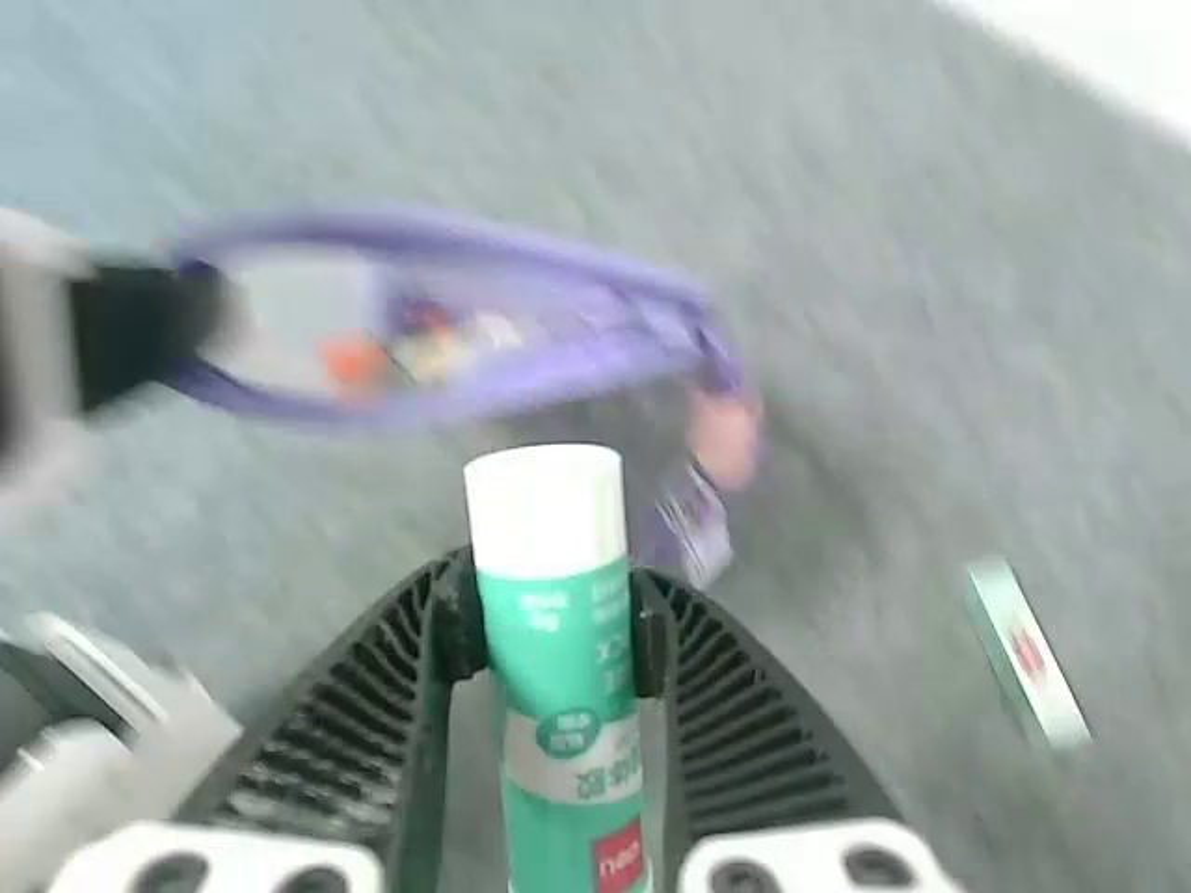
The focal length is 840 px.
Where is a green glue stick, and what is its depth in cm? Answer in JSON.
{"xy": [544, 503], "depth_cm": 11.4}
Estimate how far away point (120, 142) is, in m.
0.45
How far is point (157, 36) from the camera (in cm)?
48.0
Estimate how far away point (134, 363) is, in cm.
17.1
